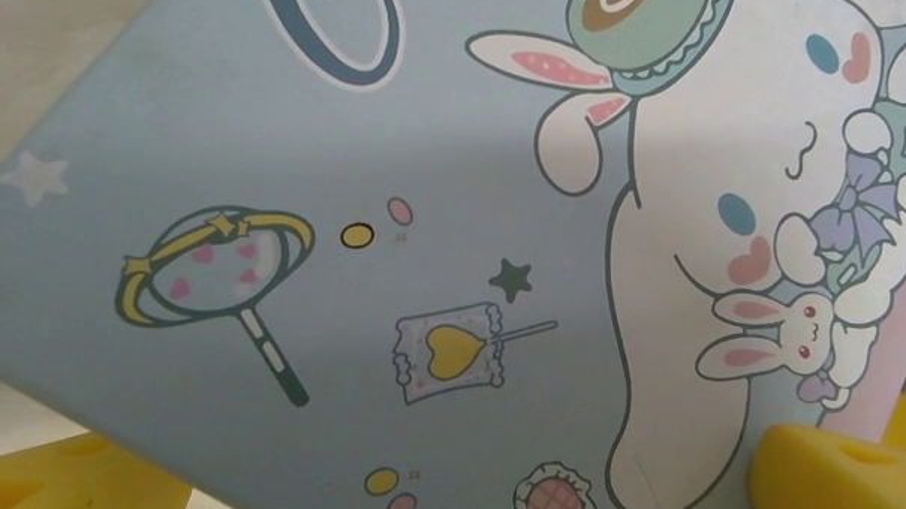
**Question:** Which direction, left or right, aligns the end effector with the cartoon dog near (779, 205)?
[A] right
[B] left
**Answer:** [A] right

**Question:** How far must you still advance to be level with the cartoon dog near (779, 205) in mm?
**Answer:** 19 millimetres.

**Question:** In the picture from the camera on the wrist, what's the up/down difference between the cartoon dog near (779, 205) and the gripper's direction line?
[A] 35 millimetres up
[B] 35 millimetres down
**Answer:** [A] 35 millimetres up

